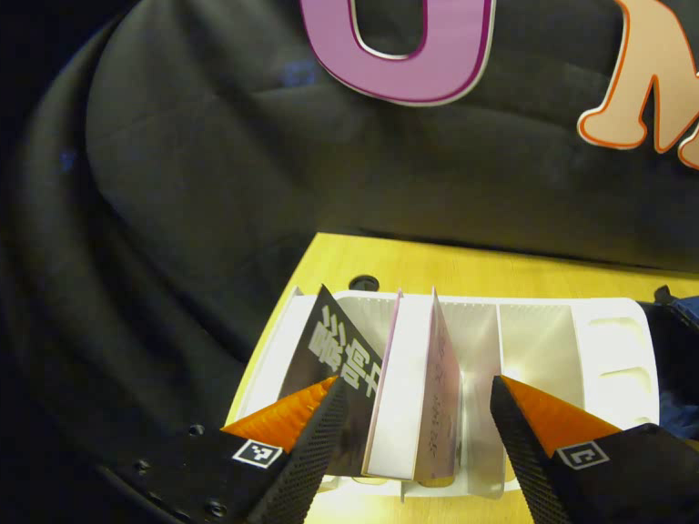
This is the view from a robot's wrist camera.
- distance from camera to the spot at (385, 52) (millimetres): 239
- the spot at (222, 210)-the spot at (483, 348) closer to camera: spot at (483, 348)
- shallower of the spot at (481, 226) and the spot at (544, 418): spot at (544, 418)
- measured depth of the spot at (529, 353) (millimetres): 313
- estimated depth of the spot at (616, 212) (millimetres): 312
